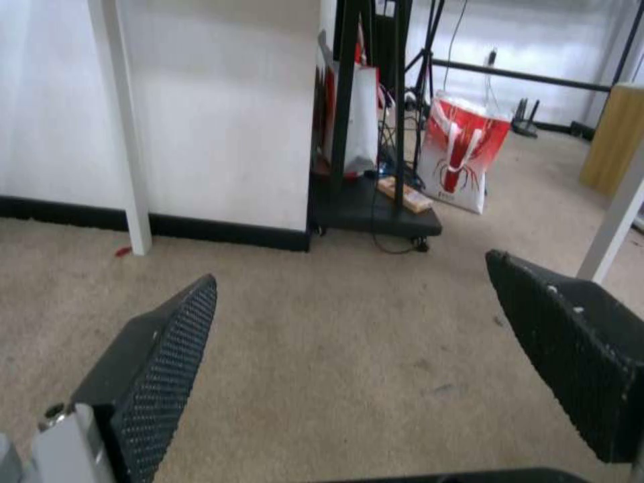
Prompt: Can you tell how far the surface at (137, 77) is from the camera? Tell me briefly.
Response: The z-distance from the camera to the surface at (137, 77) is 76.0 centimeters.

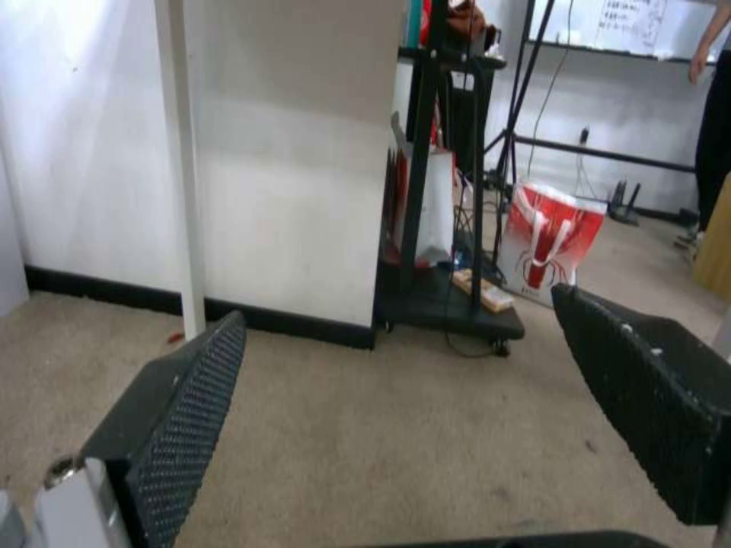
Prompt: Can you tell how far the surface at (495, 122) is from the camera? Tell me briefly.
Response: The z-distance from the camera to the surface at (495, 122) is 269.9 centimeters.

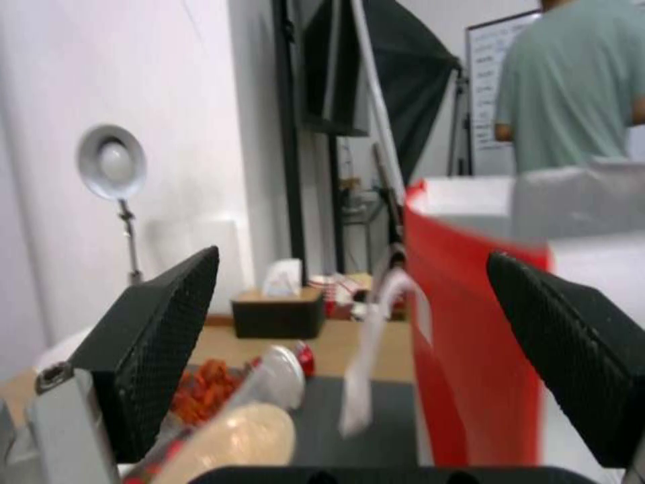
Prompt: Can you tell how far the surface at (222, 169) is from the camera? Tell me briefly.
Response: The z-distance from the camera to the surface at (222, 169) is 89.2 centimeters.

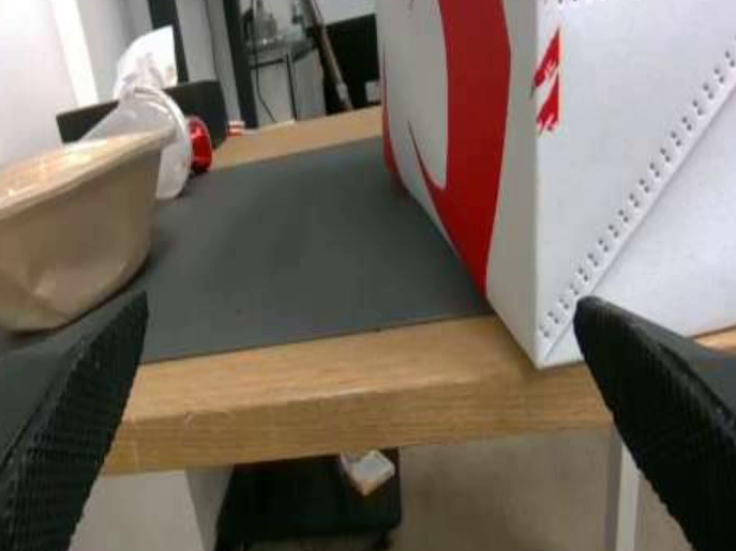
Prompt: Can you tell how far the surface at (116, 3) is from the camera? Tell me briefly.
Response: The z-distance from the camera to the surface at (116, 3) is 86.5 centimeters.

